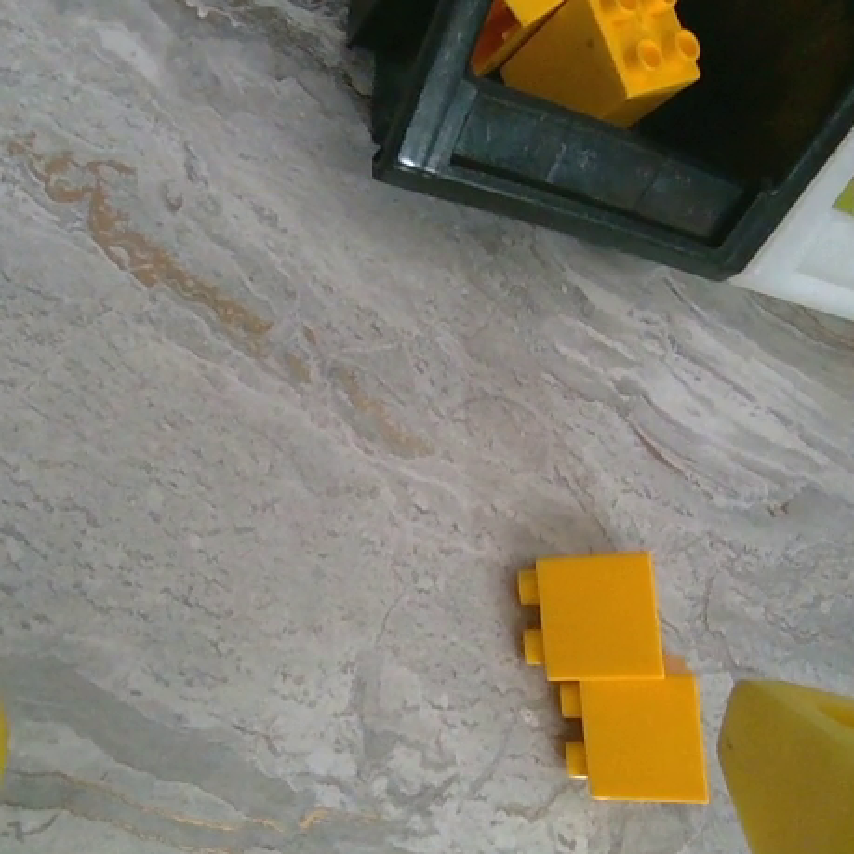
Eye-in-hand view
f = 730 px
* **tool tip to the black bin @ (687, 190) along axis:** 14 cm
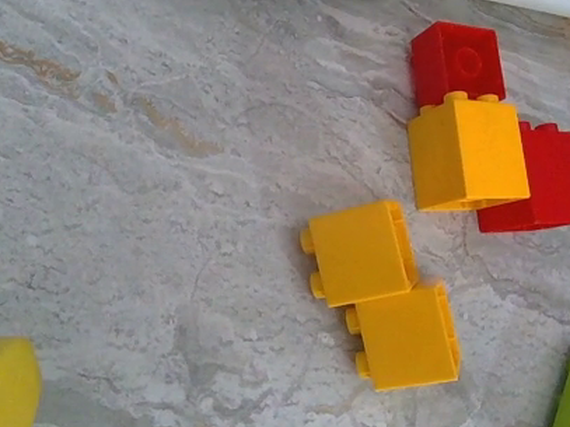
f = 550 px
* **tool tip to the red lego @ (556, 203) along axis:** 12 cm
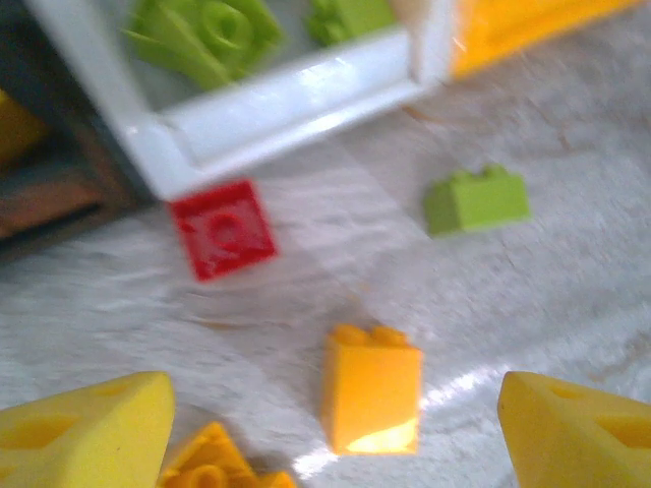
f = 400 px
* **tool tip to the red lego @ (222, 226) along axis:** 7 cm
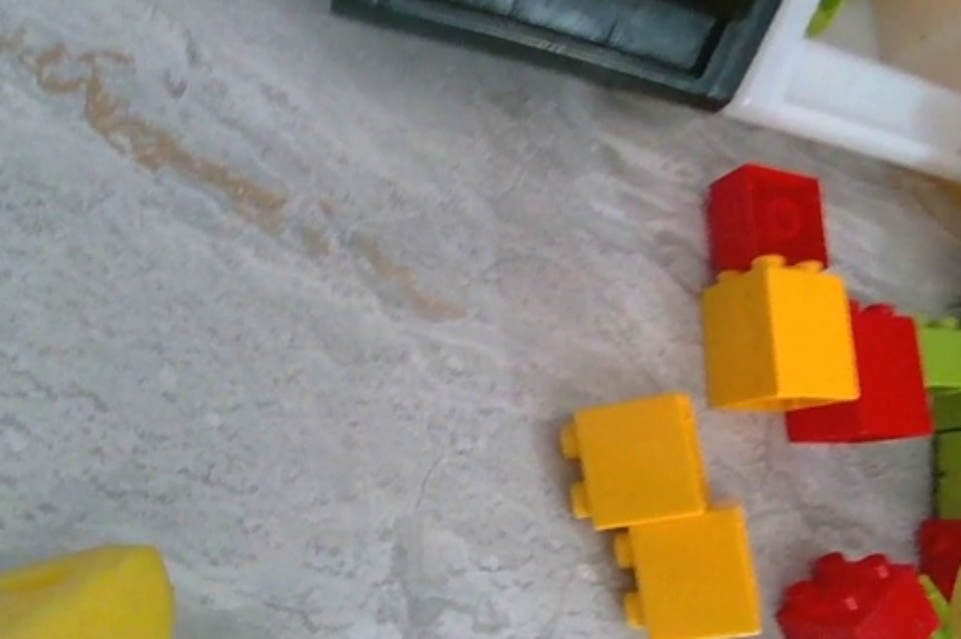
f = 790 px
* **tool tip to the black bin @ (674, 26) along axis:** 16 cm
